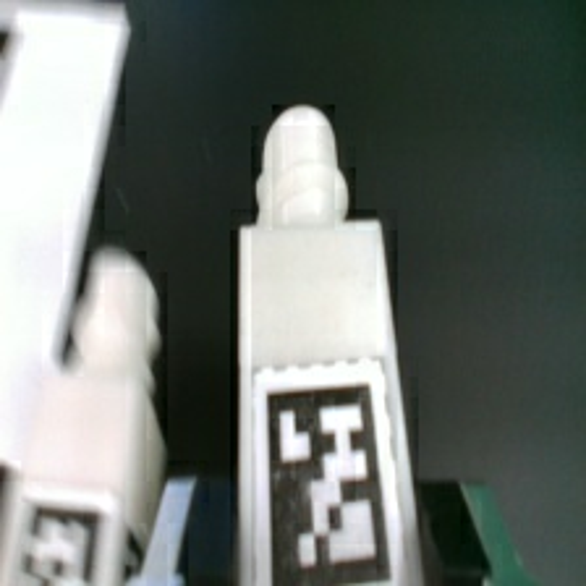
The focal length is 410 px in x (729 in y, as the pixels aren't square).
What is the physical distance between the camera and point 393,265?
17.4 cm

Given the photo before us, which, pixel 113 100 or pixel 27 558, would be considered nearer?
pixel 27 558

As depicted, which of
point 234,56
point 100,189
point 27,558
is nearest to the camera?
point 27,558

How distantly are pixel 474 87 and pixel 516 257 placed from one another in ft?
0.200

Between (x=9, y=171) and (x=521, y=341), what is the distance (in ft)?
0.710

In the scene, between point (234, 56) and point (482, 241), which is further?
point (234, 56)

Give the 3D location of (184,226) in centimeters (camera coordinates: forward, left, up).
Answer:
(17.4, 4.8, 1.5)

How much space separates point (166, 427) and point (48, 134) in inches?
3.91

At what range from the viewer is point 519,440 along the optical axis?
153 mm

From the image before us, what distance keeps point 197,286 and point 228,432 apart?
3.8 centimetres

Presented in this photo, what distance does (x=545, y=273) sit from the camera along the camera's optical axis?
17.7cm

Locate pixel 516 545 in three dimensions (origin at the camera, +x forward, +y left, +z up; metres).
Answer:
(0.141, -0.074, -0.049)

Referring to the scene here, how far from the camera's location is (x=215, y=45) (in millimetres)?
212

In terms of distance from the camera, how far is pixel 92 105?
19.1 centimetres

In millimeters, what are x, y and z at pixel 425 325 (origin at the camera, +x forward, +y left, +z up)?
(166, -51, -8)

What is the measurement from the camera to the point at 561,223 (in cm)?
18.7

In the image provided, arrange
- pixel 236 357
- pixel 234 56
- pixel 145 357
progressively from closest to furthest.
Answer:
pixel 145 357 → pixel 236 357 → pixel 234 56

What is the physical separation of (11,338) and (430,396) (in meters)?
0.156

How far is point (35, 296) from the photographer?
158 mm

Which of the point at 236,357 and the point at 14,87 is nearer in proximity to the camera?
the point at 236,357

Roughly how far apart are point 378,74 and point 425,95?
24 mm

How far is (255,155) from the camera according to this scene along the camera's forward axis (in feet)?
0.621

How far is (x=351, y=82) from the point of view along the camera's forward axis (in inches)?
8.23
